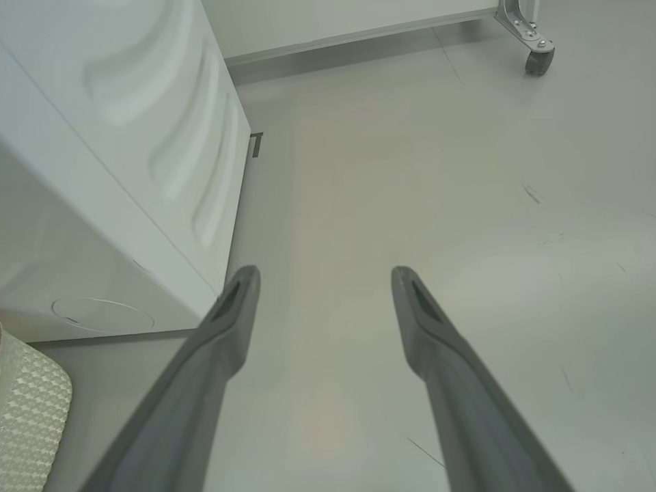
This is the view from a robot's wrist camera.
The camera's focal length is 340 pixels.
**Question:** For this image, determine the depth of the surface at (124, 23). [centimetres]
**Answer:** Somewhere near 33.5 cm.

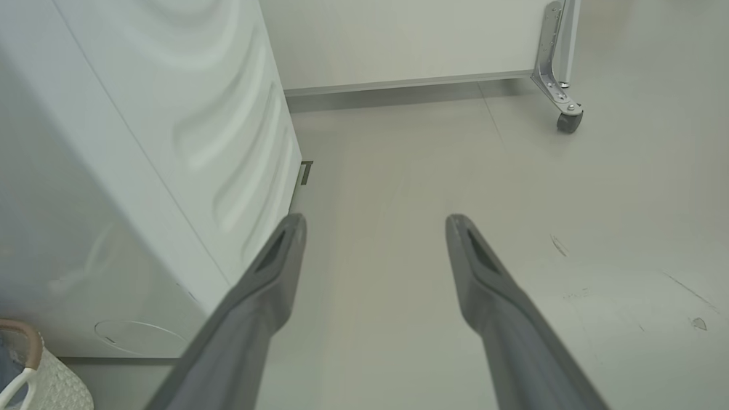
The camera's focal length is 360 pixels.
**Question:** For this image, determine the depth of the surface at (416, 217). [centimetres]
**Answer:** Somewhere near 68.5 cm.

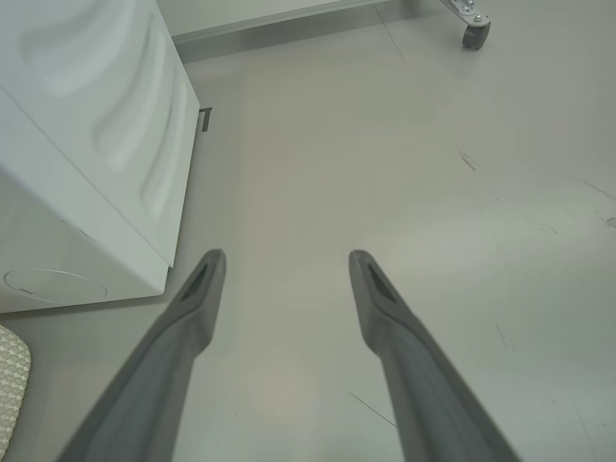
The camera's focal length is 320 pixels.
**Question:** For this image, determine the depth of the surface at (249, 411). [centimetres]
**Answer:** Somewhere near 34.7 cm.

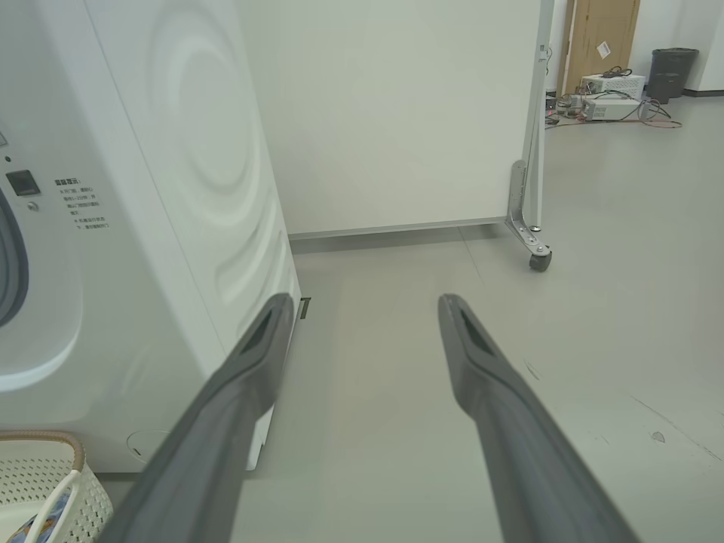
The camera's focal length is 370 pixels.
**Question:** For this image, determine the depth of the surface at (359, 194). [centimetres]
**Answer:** Somewhere near 105.6 cm.

